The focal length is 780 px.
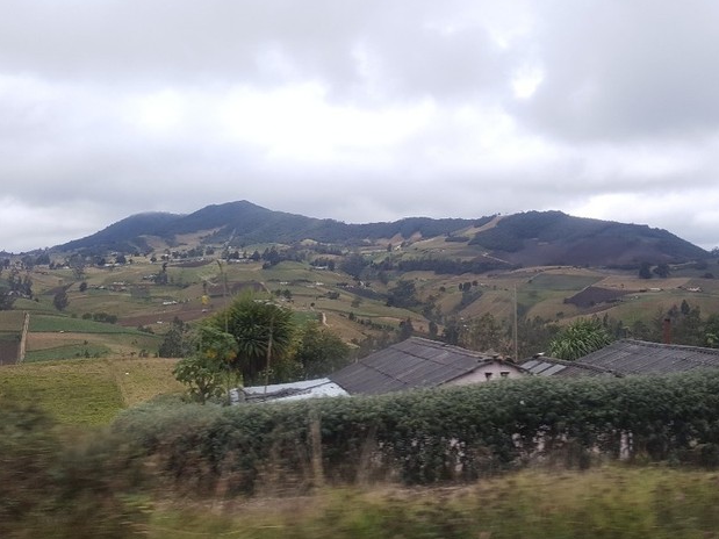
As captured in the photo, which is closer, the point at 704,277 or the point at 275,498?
the point at 275,498

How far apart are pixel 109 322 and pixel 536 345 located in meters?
27.0

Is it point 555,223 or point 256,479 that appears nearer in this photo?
point 256,479

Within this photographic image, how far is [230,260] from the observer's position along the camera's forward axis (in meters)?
54.2

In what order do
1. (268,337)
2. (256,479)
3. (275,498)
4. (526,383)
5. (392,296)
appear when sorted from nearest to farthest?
(275,498), (256,479), (526,383), (268,337), (392,296)

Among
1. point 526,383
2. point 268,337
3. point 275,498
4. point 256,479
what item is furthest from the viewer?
point 268,337

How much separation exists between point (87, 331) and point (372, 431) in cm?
3620

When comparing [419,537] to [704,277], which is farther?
[704,277]

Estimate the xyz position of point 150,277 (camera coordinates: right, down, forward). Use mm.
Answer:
(-16606, 621, 63340)

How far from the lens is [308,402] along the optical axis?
10913 millimetres

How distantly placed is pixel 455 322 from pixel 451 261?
12.9 meters

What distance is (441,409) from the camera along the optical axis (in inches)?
422

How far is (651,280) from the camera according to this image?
134ft

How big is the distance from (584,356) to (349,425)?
590 inches

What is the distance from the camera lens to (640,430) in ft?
36.7

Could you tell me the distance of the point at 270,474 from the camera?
23.8 feet

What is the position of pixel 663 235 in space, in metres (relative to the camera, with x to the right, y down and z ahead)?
(17.06, -1.92, 42.86)

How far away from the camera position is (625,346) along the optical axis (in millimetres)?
21480

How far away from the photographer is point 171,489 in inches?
218

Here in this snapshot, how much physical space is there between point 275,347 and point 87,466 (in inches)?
728

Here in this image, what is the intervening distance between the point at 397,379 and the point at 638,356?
630cm

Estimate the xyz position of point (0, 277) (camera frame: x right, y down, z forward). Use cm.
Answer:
(-2197, 48, 4933)

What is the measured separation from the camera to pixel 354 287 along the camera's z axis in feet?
193
